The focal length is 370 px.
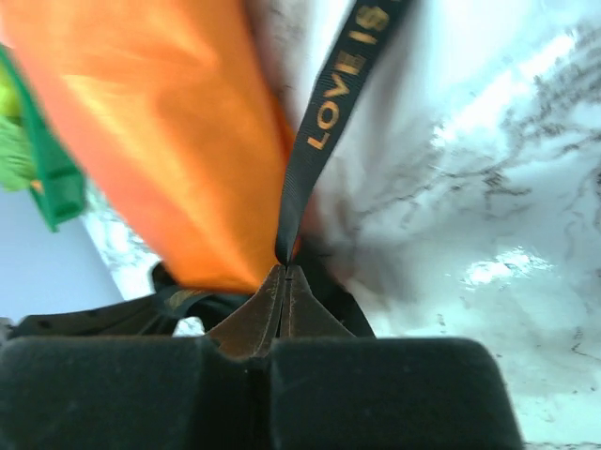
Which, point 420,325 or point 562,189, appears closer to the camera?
point 562,189

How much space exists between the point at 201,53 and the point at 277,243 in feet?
0.268

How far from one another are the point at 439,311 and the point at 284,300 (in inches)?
3.52

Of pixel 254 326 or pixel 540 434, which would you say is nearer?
pixel 254 326

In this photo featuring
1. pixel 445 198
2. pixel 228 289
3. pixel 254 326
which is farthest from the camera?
pixel 228 289

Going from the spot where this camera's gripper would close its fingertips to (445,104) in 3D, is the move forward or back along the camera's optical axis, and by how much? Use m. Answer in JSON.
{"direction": "back", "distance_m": 0.021}

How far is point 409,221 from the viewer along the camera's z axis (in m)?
0.158

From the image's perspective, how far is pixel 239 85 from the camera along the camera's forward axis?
155 mm

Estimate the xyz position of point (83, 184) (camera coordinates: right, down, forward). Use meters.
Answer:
(-0.353, -0.069, 0.587)

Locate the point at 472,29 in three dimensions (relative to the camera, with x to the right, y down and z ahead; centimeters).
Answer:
(5.3, -6.1, 11.3)

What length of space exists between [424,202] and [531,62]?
0.060 m

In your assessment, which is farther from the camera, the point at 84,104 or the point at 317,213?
the point at 317,213

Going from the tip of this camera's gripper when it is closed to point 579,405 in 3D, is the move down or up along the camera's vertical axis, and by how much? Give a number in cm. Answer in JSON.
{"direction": "down", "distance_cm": 4.6}

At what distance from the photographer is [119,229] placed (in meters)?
0.542

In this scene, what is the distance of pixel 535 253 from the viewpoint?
0.124 m

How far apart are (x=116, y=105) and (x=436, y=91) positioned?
124mm

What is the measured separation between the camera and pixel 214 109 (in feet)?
0.502

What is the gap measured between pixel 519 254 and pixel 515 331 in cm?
3.3

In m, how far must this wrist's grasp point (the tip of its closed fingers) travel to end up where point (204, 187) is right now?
0.052

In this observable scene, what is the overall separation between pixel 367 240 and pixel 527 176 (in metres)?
0.078

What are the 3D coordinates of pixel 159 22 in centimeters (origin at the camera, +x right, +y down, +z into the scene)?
(-5.5, -7.9, 14.0)

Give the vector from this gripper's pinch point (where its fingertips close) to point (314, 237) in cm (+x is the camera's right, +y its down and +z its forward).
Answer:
(1.2, -1.4, 6.1)

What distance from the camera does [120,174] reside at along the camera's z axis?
0.174m

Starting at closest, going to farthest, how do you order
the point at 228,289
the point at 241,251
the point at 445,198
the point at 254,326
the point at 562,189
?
1. the point at 254,326
2. the point at 562,189
3. the point at 445,198
4. the point at 241,251
5. the point at 228,289

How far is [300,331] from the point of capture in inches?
3.27

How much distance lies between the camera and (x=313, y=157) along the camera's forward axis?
0.124 meters

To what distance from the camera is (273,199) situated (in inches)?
6.72
